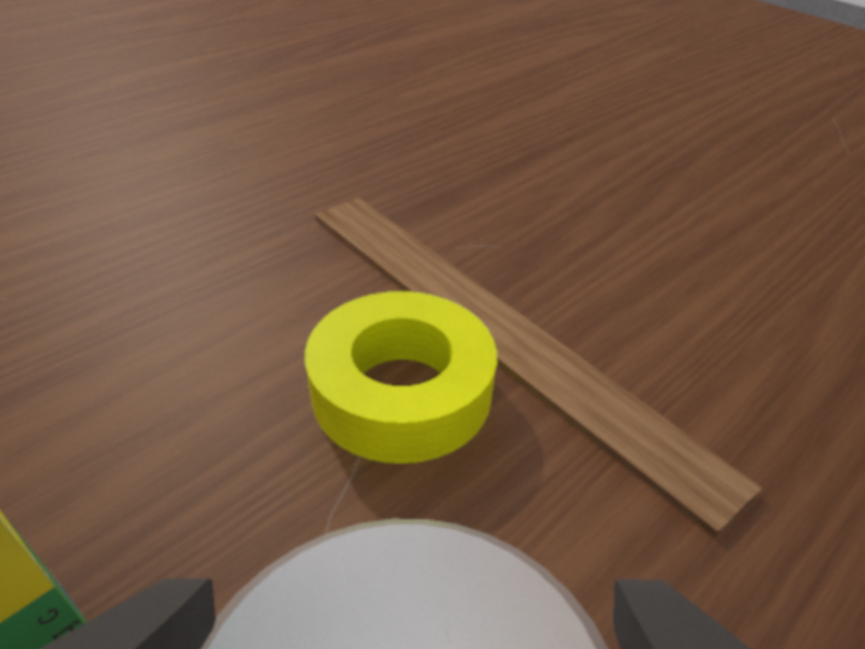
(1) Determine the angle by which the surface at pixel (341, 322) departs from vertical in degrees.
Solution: approximately 90°
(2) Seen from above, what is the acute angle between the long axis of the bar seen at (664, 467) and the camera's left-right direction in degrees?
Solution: approximately 50°
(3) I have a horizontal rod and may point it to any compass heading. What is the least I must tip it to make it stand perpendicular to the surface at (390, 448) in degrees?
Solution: approximately 0°
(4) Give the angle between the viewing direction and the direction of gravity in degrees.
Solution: approximately 50°
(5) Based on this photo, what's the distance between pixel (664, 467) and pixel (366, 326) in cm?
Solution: approximately 10 centimeters
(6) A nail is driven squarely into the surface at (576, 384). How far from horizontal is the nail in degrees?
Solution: approximately 90°
